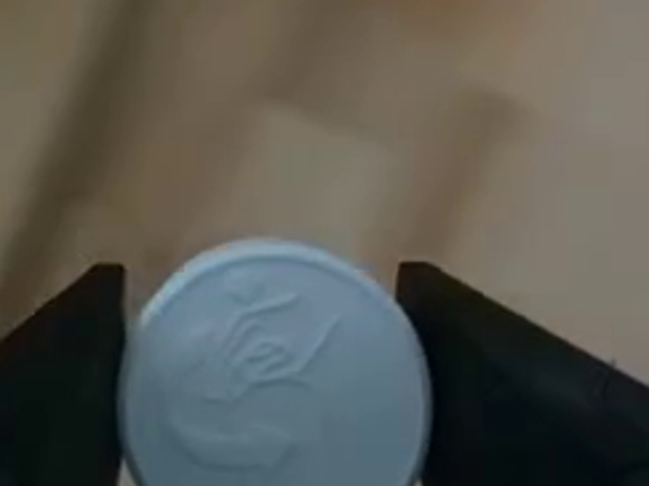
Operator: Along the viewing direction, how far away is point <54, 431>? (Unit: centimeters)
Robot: 6.6 cm
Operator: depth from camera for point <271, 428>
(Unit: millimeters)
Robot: 89 mm
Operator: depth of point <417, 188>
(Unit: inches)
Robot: 9.5 in
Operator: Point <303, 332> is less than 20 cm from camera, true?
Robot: Yes
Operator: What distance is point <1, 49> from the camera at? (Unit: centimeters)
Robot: 20.7 cm
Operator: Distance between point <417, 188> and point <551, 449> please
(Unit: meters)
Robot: 0.171 m
